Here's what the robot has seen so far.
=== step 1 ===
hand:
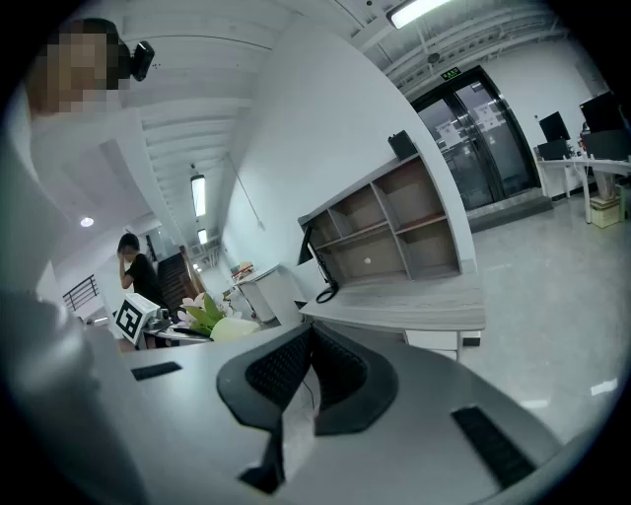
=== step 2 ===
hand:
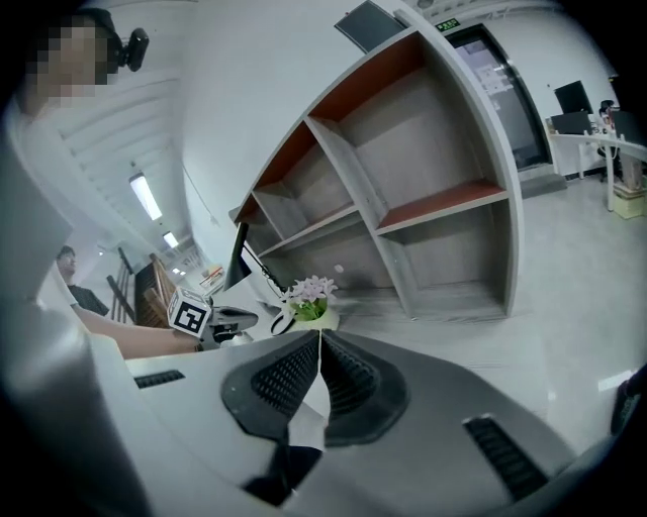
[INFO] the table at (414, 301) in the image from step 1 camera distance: 55.2 centimeters
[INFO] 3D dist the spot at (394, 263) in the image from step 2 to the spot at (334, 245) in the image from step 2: 28.1 centimeters
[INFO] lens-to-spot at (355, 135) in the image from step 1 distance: 71.4 centimeters
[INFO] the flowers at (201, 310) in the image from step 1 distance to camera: 25.9 centimeters
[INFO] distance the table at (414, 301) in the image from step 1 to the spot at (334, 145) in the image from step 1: 97.1 centimeters
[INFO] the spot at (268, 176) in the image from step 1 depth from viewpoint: 144.0 centimeters
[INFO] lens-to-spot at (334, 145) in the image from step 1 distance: 82.7 centimeters
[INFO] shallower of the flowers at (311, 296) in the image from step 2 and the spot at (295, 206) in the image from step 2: The flowers at (311, 296) in the image from step 2
